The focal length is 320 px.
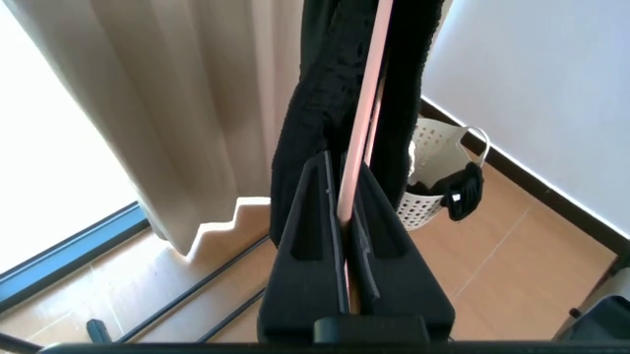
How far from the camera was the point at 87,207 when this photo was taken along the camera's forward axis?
1130 millimetres

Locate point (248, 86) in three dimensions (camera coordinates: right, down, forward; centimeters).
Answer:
(-17.3, -24.9, 86.8)

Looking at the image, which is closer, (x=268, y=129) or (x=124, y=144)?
(x=124, y=144)

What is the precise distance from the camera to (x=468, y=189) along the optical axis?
1050 mm

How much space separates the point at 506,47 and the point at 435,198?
2.397ft

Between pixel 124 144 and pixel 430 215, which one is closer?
pixel 124 144

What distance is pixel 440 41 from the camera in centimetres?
147.9

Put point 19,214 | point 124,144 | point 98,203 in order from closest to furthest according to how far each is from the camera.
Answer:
1. point 124,144
2. point 19,214
3. point 98,203

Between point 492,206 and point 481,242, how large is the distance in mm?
208

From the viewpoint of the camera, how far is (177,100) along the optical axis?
755mm

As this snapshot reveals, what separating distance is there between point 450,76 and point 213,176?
120.9 cm

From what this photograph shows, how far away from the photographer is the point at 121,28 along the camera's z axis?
1.998 feet

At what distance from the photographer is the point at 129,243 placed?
121.7 centimetres

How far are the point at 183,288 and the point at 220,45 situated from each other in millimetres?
832

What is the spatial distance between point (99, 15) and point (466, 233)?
4.537 ft

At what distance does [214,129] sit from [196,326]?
656mm

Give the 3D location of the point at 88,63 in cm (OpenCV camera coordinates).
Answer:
(-41.5, -21.2, 58.7)

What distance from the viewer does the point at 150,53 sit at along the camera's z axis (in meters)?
0.654

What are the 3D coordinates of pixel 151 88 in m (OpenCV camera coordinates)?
(-0.366, -0.204, 0.724)

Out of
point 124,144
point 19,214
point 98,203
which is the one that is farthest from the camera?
point 98,203

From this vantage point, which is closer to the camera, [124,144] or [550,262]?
[124,144]

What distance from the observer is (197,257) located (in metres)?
1.202

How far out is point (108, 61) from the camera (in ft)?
2.089
